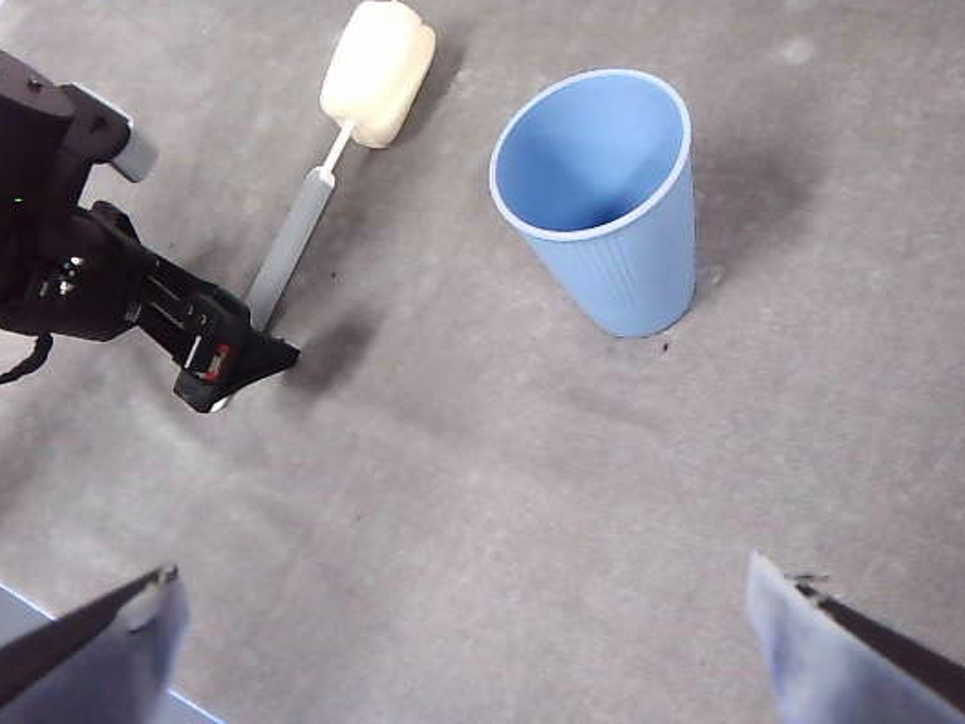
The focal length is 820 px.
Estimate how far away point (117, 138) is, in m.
0.361
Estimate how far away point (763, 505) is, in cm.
35.9
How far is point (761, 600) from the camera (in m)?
0.115
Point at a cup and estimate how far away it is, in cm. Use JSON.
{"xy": [591, 161], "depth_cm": 37.9}
